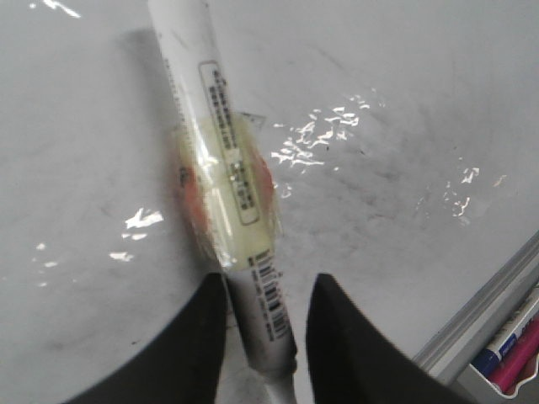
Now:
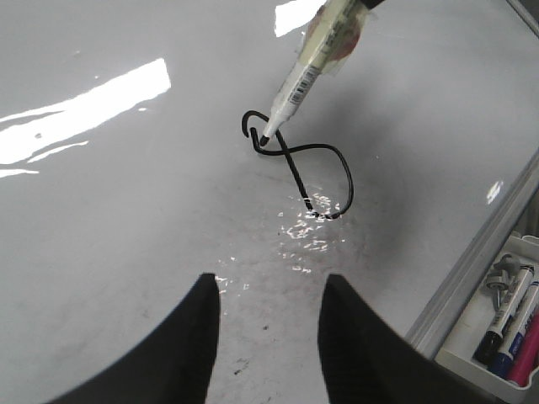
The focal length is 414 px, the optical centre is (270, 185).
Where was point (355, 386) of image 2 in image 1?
on the gripper
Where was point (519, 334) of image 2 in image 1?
[513, 335]
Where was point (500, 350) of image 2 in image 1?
[490, 348]
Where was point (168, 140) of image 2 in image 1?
out of view
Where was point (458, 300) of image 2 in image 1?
[508, 297]
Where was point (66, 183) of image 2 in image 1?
out of view
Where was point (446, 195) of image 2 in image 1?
[525, 165]
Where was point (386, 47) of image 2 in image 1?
out of view
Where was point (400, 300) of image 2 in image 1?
[445, 279]
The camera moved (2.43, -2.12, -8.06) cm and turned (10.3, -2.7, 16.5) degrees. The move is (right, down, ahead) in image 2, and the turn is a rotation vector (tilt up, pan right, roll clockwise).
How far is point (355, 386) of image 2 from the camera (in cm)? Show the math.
Match in image 1: it moves with the camera, so can't triangulate
Depth by eye ≈ 9.4 cm
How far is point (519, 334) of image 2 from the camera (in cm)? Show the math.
Match in image 1: (513, 335)
Lens distortion: small
With the camera's turn undone = (513, 335) rotated by (-10.3, 2.7, -16.5) degrees = (606, 342)
Disparity in x = 606 − 519 = 87 px
Pixels from centre = 606 − 270 = 336 px
Depth = (focal length × move right − pixels from centre × move ahead) / disparity = (414 × 2.43 − 336 × (-8.06)) / 87 = (1006.02 − (-2708.16)) / 87 = 3714.18 / 87 = 42.7 cm
